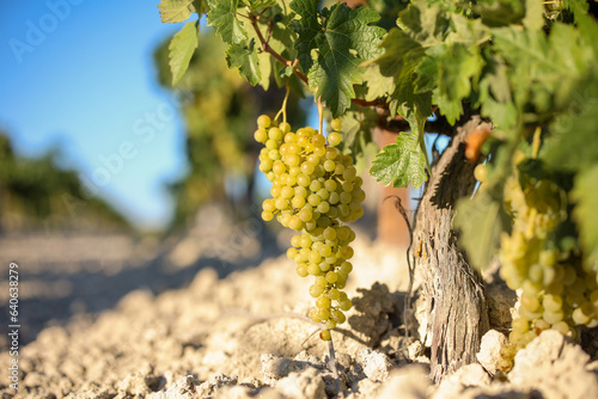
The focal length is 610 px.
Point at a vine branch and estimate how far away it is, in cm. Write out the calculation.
Position in the image: (299, 72)
Edges: (249, 20), (386, 108)
Size in pixels = √((386 − 249)² + (108 − 20)²) = 163 px
Physical size ≈ 17.1 cm
Depth = focal length × physical size ÷ size in pixels = 610 × 17.1 ÷ 163 = 64.0 cm
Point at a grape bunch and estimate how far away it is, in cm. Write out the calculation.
Position in the image: (313, 208)
Edges: (285, 122), (340, 323)
Size in pixels = √((340 − 285)² + (323 − 122)²) = 208 px
Physical size ≈ 20.5 cm
Depth = focal length × physical size ÷ size in pixels = 610 × 20.5 ÷ 208 = 60.1 cm
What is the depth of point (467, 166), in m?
0.644
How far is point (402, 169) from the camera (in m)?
0.600
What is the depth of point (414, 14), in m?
0.519
